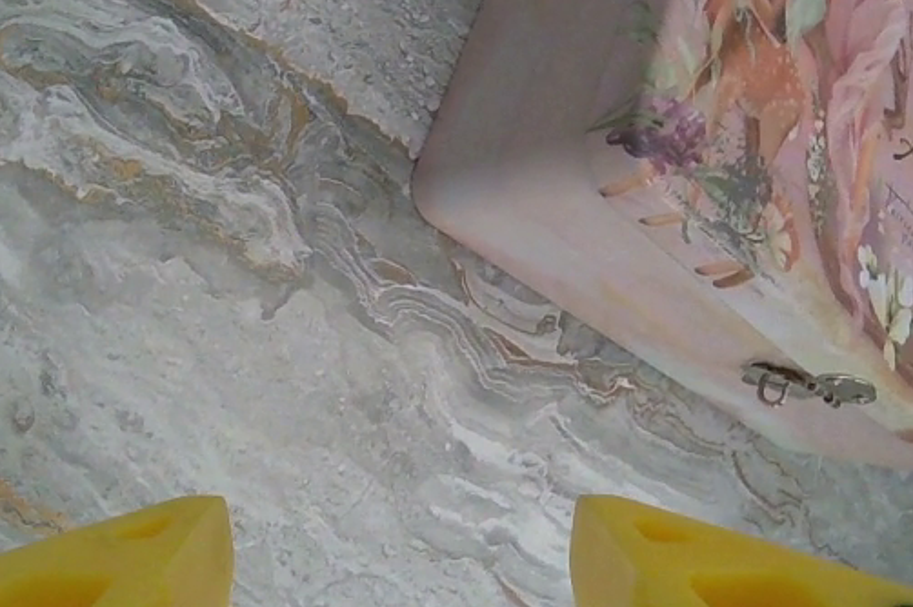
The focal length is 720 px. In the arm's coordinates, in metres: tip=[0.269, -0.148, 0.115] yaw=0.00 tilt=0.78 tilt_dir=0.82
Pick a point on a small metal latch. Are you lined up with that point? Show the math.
Small metal latch: pixel (812, 382)
Spot straight below the gripper: (172, 440)
Gap right in the image ≈ 0.166 m
Gap up in the image ≈ 0.011 m
Image right, in the arm's axes = (cos(yaw), sin(yaw)) = (cos(0.00), sin(0.00)) = (1.000, 0.000)
Image up, in the arm's axes = (-sin(yaw), cos(yaw)) = (0.000, 1.000)
Move = gap right · image right + gap up · image up = 0.166 · (1.000, 0.000) + 0.011 · (0.000, 1.000) = (0.166, 0.011) m
New position = tip + move = (0.269, -0.148) + (0.166, 0.011) = (0.435, -0.137) m
Length of the move = √(0.166² + 0.011²) = 0.166 m
Lined up (within 0.02 m)? 0.166 ≥ 0.02, so no
